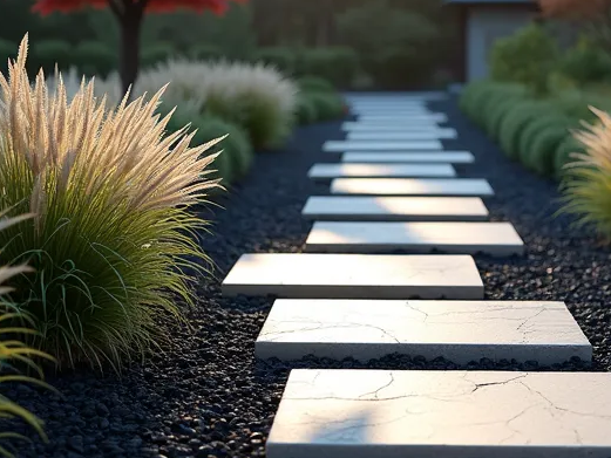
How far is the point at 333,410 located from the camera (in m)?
3.01

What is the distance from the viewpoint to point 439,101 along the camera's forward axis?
19.9 metres

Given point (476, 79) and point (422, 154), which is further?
point (476, 79)

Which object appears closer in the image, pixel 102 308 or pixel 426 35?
pixel 102 308

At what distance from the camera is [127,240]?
3.59 m

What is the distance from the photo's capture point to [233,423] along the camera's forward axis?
306 centimetres

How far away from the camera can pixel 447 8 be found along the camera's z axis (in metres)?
27.5

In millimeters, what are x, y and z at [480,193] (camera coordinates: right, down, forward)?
(1345, -271, 7570)

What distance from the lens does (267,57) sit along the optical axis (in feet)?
79.5

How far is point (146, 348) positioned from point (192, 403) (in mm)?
485

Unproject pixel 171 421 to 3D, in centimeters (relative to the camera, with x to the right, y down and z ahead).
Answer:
(-41, 59, 308)

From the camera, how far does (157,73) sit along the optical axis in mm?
10834

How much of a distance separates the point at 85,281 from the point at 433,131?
31.5 feet

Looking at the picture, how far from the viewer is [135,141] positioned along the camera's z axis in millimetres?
3651

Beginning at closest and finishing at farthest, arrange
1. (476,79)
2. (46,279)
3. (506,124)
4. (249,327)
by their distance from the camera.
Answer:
(46,279) < (249,327) < (506,124) < (476,79)

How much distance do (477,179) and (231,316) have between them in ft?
15.0

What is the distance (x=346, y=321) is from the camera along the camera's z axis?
4005mm

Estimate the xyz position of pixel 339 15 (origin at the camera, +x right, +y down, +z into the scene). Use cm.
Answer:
(93, -583, 2671)

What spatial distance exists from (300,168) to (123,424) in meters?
6.57

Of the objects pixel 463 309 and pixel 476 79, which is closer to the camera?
pixel 463 309

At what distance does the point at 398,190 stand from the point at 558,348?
13.3 ft

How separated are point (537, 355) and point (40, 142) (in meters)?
1.92

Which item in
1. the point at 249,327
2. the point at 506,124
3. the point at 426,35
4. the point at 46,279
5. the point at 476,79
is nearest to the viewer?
the point at 46,279
